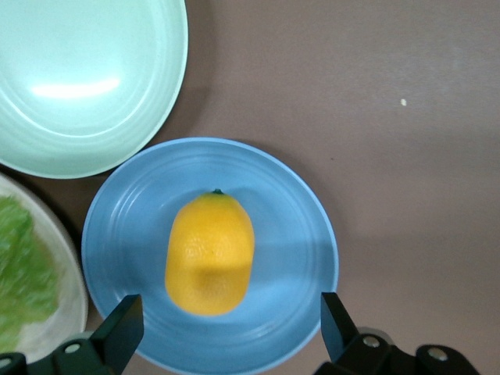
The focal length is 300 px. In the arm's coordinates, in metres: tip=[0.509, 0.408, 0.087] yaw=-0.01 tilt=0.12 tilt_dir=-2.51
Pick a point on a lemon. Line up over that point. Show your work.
Lemon: pixel (209, 253)
Spot straight below the gripper: (239, 273)
Offset right in the image: about -0.018 m
Offset up in the image: about 0.015 m
Image right, in the arm's axes = (cos(yaw), sin(yaw)) = (cos(-0.01), sin(-0.01)) = (1.000, -0.010)
Image up, in the arm's axes = (-sin(yaw), cos(yaw)) = (0.010, 1.000)
Move = offset right * image right + offset up * image up = -0.018 * (1.000, -0.010) + 0.015 * (0.010, 1.000) = (-0.018, 0.015) m
Target = tip + move = (0.509, 0.408) + (-0.018, 0.015) = (0.491, 0.423) m
Distance to move = sqrt((-0.018)^2 + 0.015^2) = 0.023 m
Lined up to begin with (within 0.02 m)? 0.023 >= 0.02, so no
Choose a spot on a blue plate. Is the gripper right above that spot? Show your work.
Blue plate: pixel (297, 235)
Spot straight below the gripper: (239, 273)
Offset right in the image: about 0.039 m
Offset up in the image: about 0.009 m
Image right, in the arm's axes = (cos(yaw), sin(yaw)) = (cos(-0.01), sin(-0.01)) = (1.000, -0.010)
Image up, in the arm's axes = (-sin(yaw), cos(yaw)) = (0.010, 1.000)
Move = offset right * image right + offset up * image up = 0.039 * (1.000, -0.010) + 0.009 * (0.010, 1.000) = (0.039, 0.009) m
Target = tip + move = (0.509, 0.408) + (0.039, 0.009) = (0.548, 0.417) m
Distance to move = sqrt(0.039^2 + 0.009^2) = 0.040 m
Lined up (within 0.02 m)? 0.040 >= 0.02, so no
